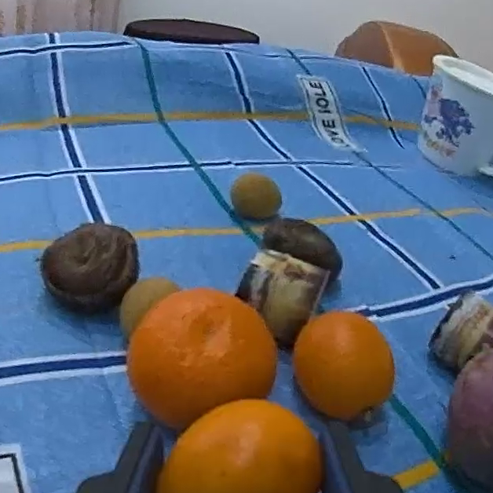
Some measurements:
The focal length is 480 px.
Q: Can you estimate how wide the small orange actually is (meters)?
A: 0.039
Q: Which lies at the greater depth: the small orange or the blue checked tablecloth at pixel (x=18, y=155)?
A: blue checked tablecloth
